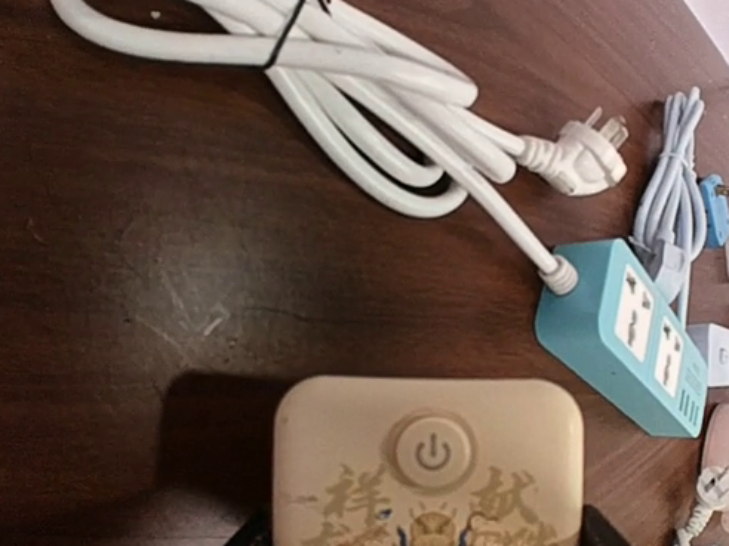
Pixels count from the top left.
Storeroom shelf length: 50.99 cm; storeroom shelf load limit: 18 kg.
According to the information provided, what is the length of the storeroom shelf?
The storeroom shelf is 50.99 cm long.

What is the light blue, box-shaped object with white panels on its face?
A power strip

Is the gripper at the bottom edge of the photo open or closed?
Closed around an object

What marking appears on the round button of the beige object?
The round button bears a power symbol.

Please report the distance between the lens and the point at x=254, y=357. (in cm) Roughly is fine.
13

